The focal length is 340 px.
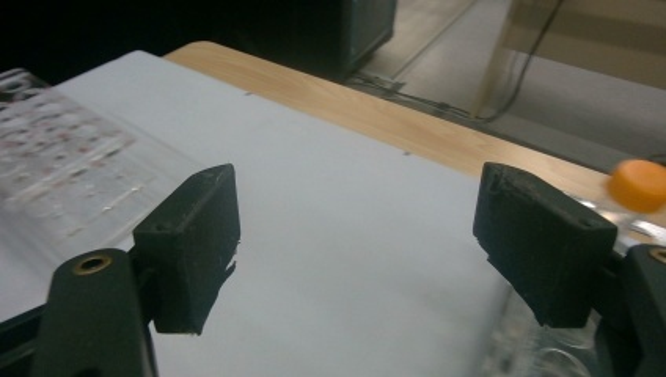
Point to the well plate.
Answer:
[63, 165]

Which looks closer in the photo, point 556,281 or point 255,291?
point 556,281

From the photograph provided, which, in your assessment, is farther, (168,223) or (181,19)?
(181,19)

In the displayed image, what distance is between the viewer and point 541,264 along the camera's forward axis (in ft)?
0.25

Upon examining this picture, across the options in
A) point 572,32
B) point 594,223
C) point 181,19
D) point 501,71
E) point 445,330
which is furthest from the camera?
point 501,71

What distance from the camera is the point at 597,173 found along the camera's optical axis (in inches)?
13.69

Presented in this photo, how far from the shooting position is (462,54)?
2006mm

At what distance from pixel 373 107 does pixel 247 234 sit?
237 mm

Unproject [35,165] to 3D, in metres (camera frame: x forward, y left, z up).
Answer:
(0.214, 0.188, 0.014)

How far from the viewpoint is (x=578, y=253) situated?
6.8cm

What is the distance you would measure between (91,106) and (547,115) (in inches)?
70.01

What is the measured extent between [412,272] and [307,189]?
0.11 meters

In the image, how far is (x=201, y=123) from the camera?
36.0cm

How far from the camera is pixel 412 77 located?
180.3 cm

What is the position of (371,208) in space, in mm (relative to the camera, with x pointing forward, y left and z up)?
(286, -32, -17)

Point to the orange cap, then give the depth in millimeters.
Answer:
[640,184], 131 millimeters

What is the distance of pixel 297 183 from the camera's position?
0.30 m

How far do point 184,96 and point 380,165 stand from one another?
0.24 m

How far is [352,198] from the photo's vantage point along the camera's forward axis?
0.29m
